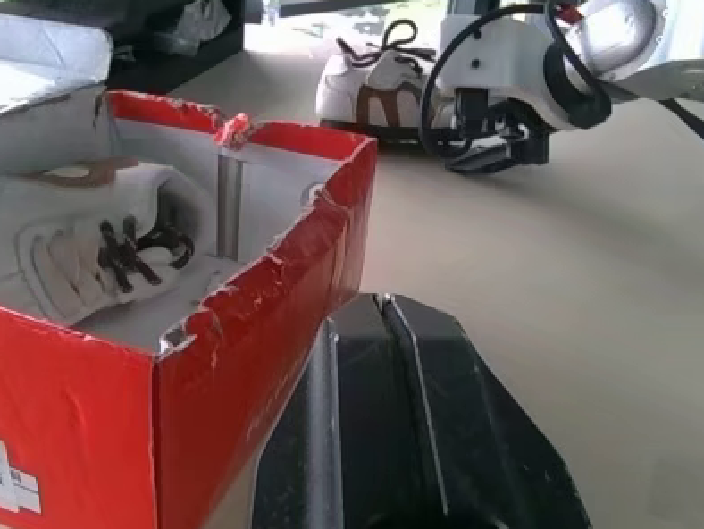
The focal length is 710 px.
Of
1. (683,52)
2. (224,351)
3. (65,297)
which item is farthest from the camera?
(683,52)

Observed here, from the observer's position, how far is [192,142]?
0.897 feet

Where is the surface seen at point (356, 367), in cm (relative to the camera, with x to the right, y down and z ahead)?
(0.0, 1.1, 7.4)

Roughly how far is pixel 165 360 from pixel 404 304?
49 millimetres

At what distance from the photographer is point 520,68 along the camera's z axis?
417 millimetres

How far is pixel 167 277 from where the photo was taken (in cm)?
24.3

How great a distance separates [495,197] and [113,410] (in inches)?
12.75

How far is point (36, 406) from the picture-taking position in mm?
140

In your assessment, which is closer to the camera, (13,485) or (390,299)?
(390,299)

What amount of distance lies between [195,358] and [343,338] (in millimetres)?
64

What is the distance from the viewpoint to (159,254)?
241 mm

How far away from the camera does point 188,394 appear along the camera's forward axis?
14.0 centimetres

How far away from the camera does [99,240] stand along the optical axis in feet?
0.733

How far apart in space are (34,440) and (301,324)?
77 millimetres

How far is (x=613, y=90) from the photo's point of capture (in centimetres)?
40.7

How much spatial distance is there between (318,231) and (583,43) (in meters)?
0.270

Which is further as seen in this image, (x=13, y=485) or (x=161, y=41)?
(x=161, y=41)

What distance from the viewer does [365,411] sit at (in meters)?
0.067

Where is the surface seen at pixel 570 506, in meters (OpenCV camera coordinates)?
(0.020, 0.022, 0.063)

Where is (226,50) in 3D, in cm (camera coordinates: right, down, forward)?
(-12.2, -20.7, 68.6)

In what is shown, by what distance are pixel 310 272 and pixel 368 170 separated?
70 mm

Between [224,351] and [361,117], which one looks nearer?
[224,351]

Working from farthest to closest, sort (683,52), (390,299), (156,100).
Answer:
(683,52) > (156,100) > (390,299)
